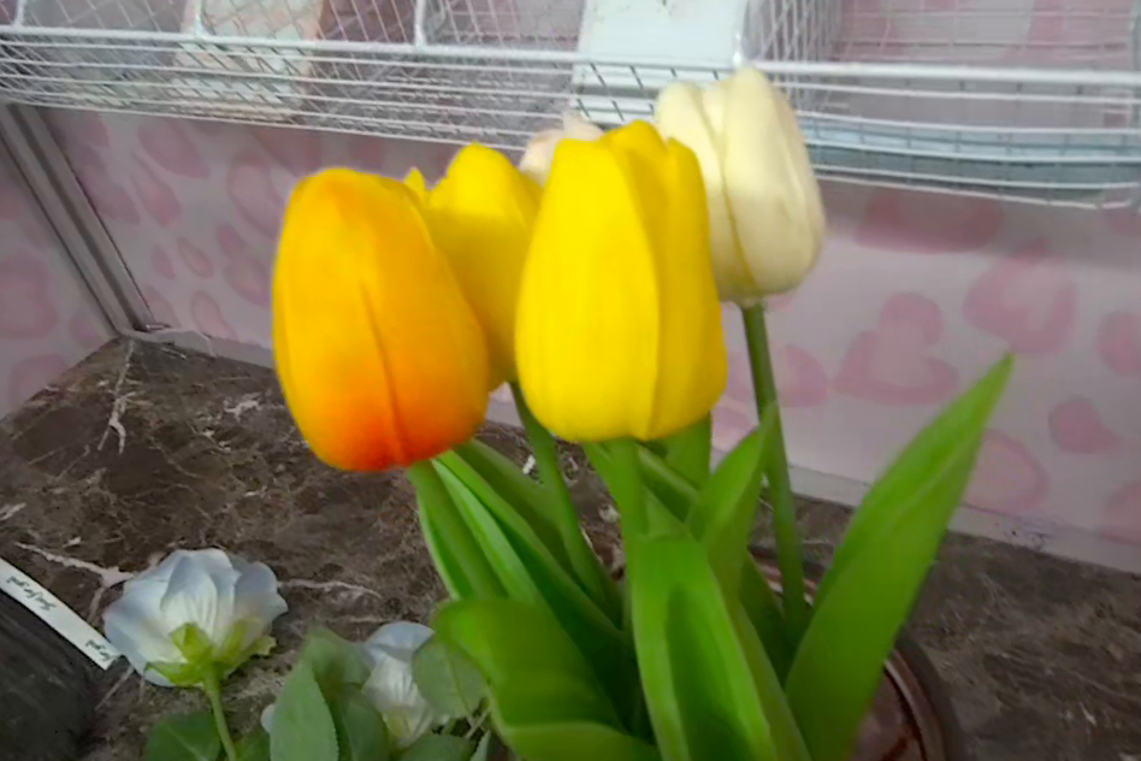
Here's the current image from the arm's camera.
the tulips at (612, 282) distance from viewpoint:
11.0 centimetres.
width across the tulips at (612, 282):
2.8 centimetres.
